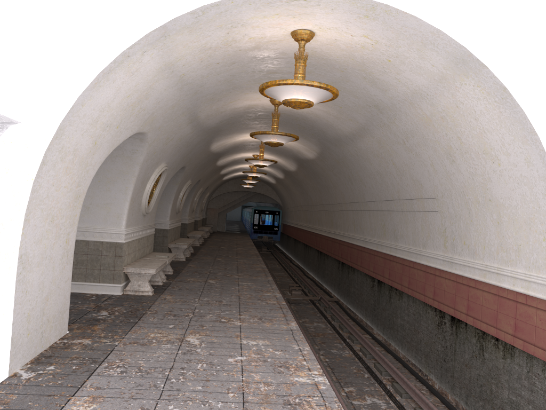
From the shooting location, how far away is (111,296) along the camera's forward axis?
8.66m

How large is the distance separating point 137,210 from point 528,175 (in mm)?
7171

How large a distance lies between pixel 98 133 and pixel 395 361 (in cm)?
699

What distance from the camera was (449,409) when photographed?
7.06 metres

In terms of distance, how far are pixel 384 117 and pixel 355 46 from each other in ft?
7.19

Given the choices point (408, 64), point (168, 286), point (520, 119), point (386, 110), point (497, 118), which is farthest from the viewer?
point (168, 286)

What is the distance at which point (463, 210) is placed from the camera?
283 inches

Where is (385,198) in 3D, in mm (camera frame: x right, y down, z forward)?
(2537, -151, 10686)

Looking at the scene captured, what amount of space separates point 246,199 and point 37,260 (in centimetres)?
3108

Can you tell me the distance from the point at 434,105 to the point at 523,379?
3640mm

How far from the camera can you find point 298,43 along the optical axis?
5944 millimetres

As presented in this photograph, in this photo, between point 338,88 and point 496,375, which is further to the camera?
point 338,88

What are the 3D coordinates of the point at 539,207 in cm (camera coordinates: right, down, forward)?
(302, 3, 536)

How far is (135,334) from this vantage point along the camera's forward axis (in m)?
6.23

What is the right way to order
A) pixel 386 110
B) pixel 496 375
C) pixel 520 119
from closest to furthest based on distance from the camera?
pixel 520 119 → pixel 496 375 → pixel 386 110

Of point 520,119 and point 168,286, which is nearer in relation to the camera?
point 520,119

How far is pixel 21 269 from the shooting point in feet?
15.1

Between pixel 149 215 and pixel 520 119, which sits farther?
pixel 149 215

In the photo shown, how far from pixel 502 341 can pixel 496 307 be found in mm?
456

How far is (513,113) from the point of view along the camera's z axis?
5119 mm

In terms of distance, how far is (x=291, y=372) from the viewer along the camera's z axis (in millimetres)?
5197

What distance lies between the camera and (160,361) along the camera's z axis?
5261mm

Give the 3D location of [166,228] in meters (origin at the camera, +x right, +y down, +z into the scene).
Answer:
(-3.35, 0.74, 14.81)
